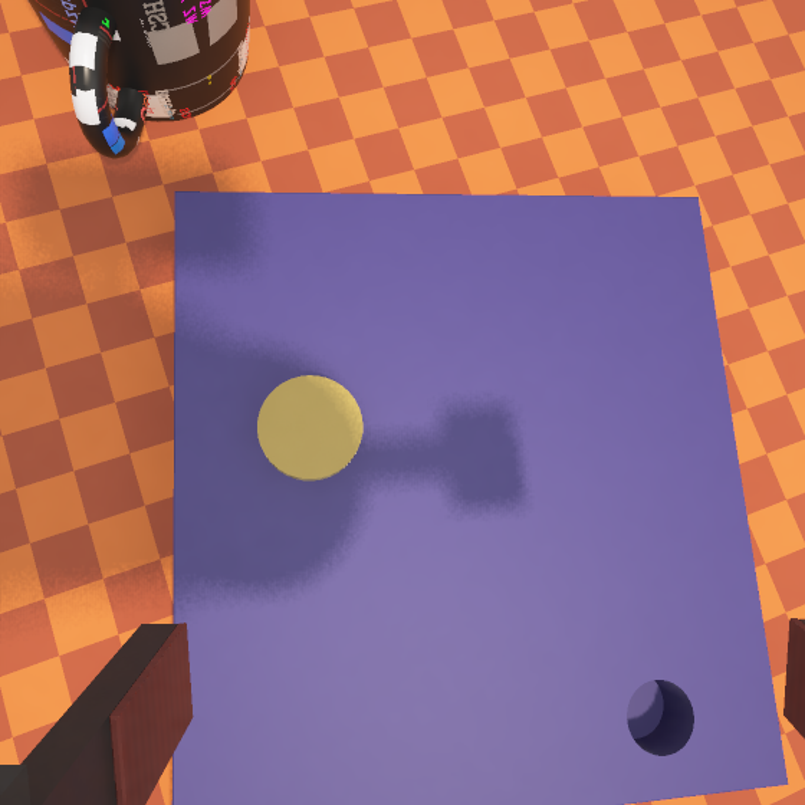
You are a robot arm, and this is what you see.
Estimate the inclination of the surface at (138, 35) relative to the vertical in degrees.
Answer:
2 deg
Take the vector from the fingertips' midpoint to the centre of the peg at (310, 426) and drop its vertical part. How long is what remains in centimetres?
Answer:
6 centimeters
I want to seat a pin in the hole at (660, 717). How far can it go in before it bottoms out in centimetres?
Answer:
2 centimeters
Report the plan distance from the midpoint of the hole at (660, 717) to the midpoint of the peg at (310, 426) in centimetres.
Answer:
14 centimeters
